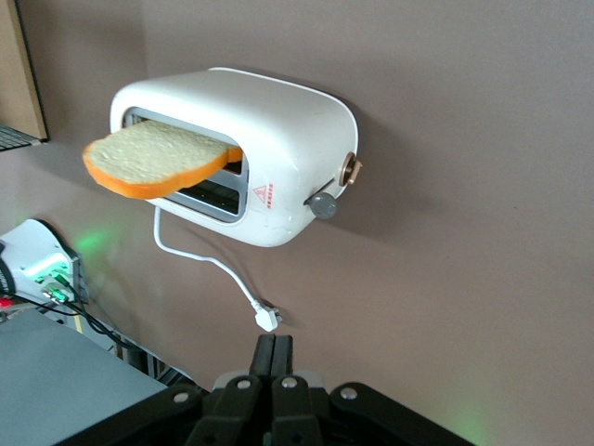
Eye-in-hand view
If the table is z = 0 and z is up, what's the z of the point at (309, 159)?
It's 13.8 cm up.
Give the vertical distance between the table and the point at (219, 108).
Its height is 15.2 cm.
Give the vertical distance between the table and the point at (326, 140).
Its height is 10.2 cm.
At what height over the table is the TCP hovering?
I'd estimate 31.3 cm.
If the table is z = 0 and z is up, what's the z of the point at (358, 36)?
Its height is 0.0 cm.
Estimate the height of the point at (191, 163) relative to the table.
Its height is 18.4 cm.
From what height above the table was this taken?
It's 41.2 cm up.
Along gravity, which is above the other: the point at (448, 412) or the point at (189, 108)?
The point at (189, 108) is higher.
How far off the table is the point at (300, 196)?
It's 15.2 cm up.
